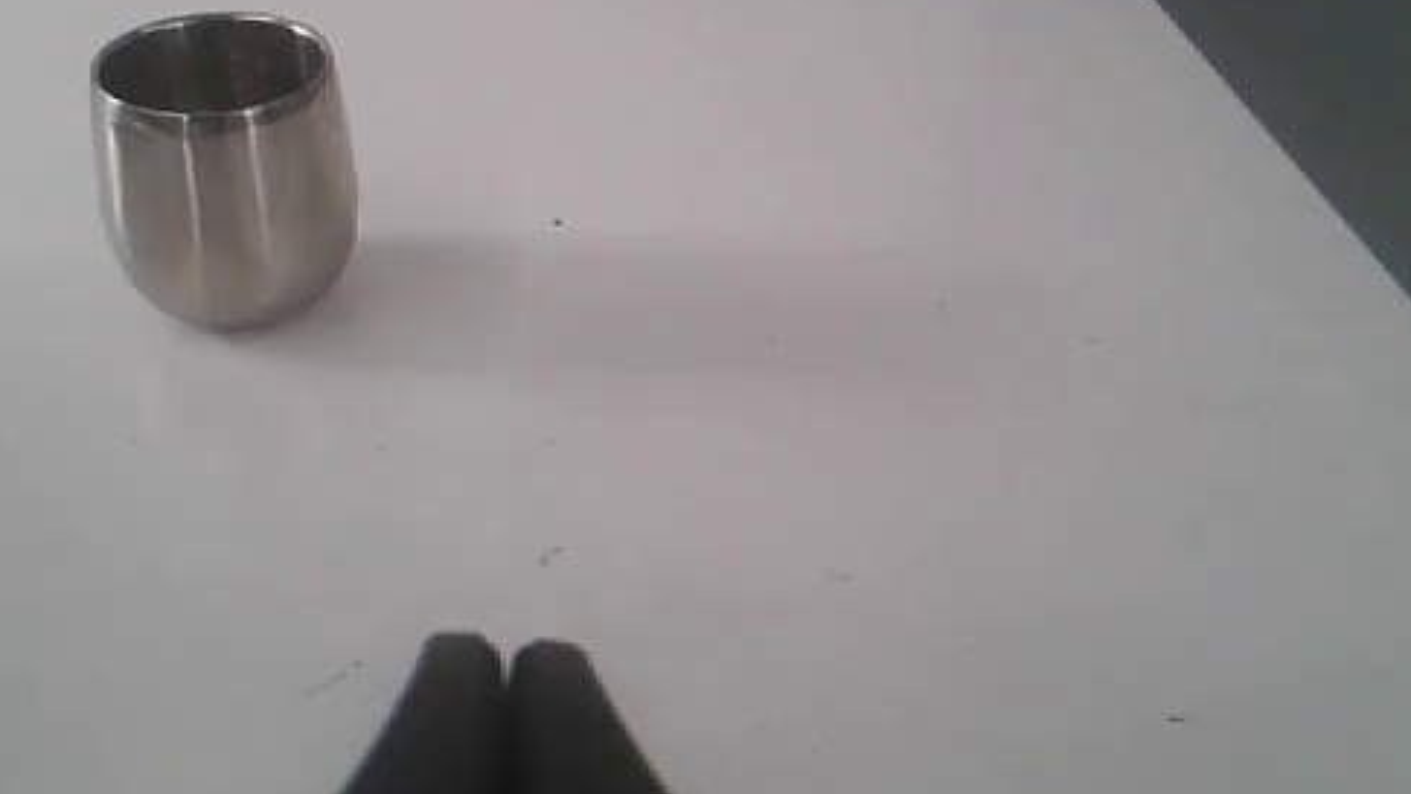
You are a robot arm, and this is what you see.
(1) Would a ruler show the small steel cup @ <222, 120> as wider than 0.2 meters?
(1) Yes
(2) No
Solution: (2) No
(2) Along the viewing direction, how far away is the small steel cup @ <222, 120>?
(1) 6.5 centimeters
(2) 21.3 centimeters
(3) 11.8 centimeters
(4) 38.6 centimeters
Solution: (4) 38.6 centimeters
